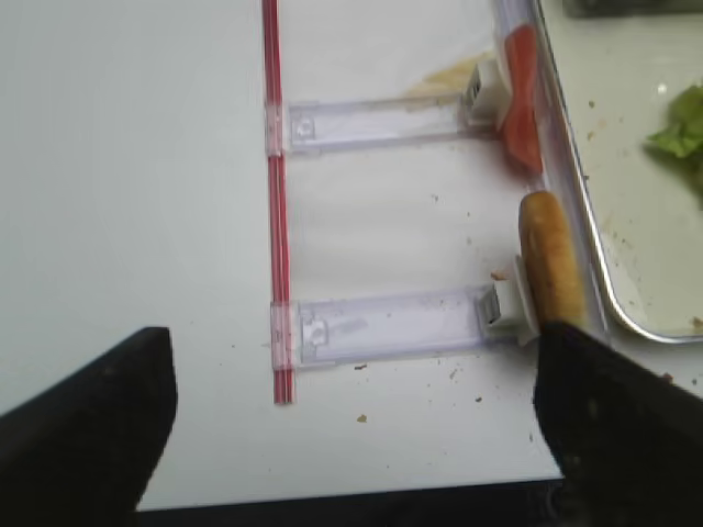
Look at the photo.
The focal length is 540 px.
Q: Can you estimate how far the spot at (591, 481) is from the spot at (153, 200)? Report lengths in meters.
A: ~0.310 m
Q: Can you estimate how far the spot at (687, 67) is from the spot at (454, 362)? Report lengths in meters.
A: ~0.260 m
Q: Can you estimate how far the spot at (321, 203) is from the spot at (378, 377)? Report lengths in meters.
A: ~0.113 m
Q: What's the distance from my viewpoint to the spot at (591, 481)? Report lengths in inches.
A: ~3.8 in
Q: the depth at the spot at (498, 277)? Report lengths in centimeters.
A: ~32.3 cm
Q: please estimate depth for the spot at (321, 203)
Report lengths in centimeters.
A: ~34.3 cm
